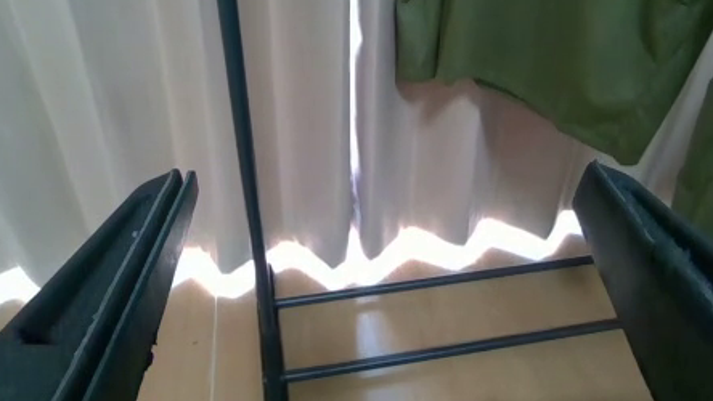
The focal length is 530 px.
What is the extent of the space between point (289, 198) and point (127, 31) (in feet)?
1.349

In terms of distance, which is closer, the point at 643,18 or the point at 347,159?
the point at 643,18

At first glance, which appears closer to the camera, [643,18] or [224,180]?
[643,18]

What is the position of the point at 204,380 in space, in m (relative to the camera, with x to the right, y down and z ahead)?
(-0.255, 0.300, 0.853)

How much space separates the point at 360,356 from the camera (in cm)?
90.7

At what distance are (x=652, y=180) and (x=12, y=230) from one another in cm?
122.6

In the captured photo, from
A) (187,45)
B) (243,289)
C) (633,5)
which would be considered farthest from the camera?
(243,289)

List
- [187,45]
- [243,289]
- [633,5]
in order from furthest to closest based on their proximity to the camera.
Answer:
[243,289] → [187,45] → [633,5]

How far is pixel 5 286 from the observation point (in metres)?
0.988

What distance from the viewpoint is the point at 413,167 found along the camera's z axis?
100.3 centimetres

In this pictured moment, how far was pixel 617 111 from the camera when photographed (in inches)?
25.68

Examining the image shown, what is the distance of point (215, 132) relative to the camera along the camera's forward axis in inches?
33.60

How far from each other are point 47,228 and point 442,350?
75.0cm

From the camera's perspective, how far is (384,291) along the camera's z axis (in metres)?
1.019

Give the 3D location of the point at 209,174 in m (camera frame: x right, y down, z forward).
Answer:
(-0.259, -0.046, 0.900)

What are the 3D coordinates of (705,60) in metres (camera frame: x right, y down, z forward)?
(0.410, -0.166, 0.625)

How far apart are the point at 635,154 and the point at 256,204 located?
0.508 m

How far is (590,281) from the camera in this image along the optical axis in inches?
41.07

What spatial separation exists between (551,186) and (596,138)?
1.220 feet

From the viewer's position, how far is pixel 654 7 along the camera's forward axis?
0.576 m

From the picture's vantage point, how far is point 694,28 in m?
0.567

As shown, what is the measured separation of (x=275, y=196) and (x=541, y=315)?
1.811 ft
